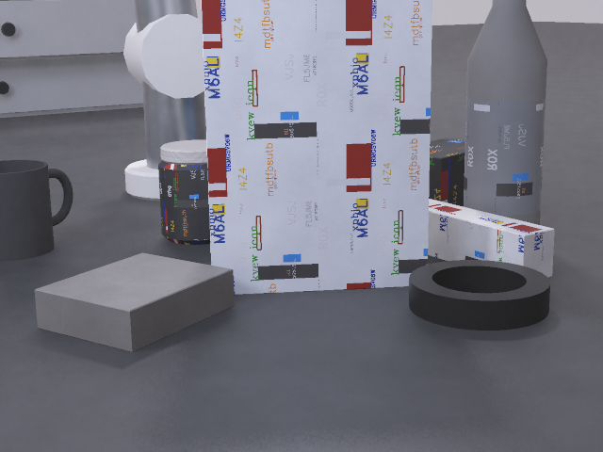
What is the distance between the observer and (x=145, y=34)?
1.16 metres

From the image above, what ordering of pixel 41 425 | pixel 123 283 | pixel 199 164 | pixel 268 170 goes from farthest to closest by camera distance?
pixel 199 164
pixel 268 170
pixel 123 283
pixel 41 425

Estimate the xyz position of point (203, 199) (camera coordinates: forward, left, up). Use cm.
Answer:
(97.8, 10.0, 2.7)

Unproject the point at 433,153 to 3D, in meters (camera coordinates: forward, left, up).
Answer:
(1.048, -0.145, 0.079)

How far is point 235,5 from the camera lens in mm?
770

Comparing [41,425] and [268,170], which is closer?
[41,425]

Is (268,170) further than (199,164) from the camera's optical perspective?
No

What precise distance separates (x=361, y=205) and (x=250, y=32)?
173mm

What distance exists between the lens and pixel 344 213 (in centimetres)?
82.1

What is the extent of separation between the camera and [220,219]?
811mm

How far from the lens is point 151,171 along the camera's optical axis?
1207 mm

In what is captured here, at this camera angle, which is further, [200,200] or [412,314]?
[200,200]

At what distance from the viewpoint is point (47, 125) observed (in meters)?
1.90

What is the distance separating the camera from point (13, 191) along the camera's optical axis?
93.1 centimetres

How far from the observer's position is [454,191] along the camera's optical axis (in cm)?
105.1

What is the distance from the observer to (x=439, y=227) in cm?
92.1

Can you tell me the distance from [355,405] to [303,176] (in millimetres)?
258

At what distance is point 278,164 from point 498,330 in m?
0.23

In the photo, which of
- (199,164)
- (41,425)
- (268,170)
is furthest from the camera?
(199,164)

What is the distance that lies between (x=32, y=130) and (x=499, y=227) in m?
1.21

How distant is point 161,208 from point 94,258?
94mm

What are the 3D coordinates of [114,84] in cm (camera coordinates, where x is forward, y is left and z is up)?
(211.9, 41.3, 31.3)

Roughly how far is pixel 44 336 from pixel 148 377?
123 mm
